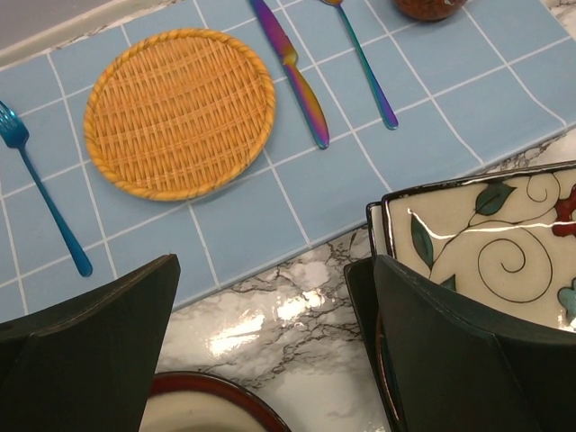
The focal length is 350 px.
If we want the fork seen at (14, 134) and the spoon seen at (387, 112) less likely to touch, which way should the fork seen at (14, 134) be nudged sideways in the picture, left or right?
left
If you crop this photo from the top edge downward, is the knife seen at (284, 49) the last of the two to be cut away, compared with the fork seen at (14, 134)?
no
If the knife seen at (284, 49) were moved slightly leftward in the frame, would it get farther from the fork seen at (14, 134) in the image?
no
If I put my fingers on the right side of the knife seen at (284, 49), from the camera's view, are they between the knife seen at (284, 49) and the spoon seen at (387, 112)?
yes
